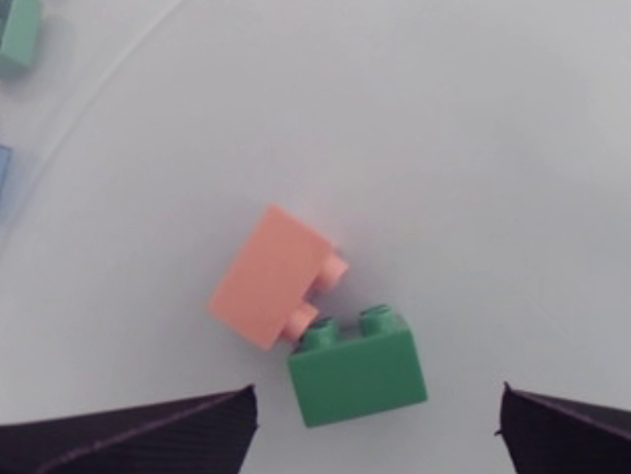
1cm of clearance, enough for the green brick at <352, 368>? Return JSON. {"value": false}
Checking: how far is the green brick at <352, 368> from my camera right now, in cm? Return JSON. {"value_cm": 10.9}
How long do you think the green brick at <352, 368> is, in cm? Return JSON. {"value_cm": 3.1}
